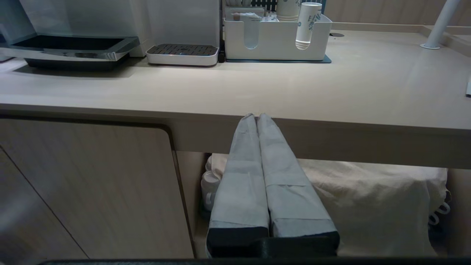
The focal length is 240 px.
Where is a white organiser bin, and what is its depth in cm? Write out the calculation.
Location: (275, 48)
Endpoints: (278, 21), (279, 60)
Size in the image = sqrt((279 - 278)^2 + (60 - 21)^2) = 39 px
Real size: about 9.9 cm
Depth = focal length * real size / size in the image = 240 * 9.9 / 39 = 60.9 cm
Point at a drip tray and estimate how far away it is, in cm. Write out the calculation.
Location: (185, 54)
Endpoints: (146, 53), (217, 56)
Size in the image = sqrt((217 - 146)^2 + (56 - 53)^2) = 71 px
Real size: about 18.7 cm
Depth = focal length * real size / size in the image = 240 * 18.7 / 71 = 63.2 cm
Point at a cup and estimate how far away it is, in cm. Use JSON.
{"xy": [306, 17], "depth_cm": 61.7}
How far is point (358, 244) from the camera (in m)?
0.758
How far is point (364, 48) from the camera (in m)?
0.787
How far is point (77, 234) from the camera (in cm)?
78.0
